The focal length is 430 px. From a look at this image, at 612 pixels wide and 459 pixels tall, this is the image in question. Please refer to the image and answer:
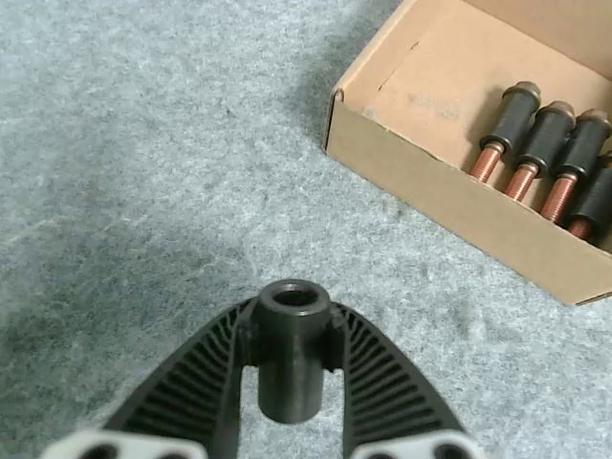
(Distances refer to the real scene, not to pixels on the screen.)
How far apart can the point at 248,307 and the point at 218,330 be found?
0.015 m

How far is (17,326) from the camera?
188 millimetres

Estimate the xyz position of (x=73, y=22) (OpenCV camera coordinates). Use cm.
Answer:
(-14.3, -12.2, 25.3)

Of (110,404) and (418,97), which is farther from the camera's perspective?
(418,97)

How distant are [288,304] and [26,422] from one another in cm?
13.2

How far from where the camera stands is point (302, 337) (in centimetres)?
11.3

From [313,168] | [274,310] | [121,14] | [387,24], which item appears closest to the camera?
[274,310]

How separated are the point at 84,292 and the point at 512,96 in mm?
239

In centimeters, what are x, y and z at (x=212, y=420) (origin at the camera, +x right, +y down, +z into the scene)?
(-2.0, 3.6, 8.1)

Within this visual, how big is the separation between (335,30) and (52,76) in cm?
16.4

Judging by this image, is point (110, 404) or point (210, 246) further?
point (210, 246)

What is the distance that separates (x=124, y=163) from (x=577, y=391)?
0.243 m

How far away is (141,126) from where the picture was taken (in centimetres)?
23.0

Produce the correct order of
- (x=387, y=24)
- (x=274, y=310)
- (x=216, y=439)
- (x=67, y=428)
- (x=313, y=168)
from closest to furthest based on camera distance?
1. (x=216, y=439)
2. (x=274, y=310)
3. (x=67, y=428)
4. (x=387, y=24)
5. (x=313, y=168)

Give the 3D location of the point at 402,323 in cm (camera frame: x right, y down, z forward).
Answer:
(4.0, 4.4, 20.2)

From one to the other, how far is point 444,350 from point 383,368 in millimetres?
115

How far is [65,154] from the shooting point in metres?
0.221

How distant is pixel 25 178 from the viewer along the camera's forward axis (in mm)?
215

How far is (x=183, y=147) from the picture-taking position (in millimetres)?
228

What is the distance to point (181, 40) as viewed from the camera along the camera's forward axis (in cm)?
25.4

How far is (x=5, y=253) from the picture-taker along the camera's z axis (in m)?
0.200

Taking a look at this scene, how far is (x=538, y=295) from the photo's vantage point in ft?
0.698

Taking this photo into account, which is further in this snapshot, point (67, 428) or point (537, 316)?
point (537, 316)
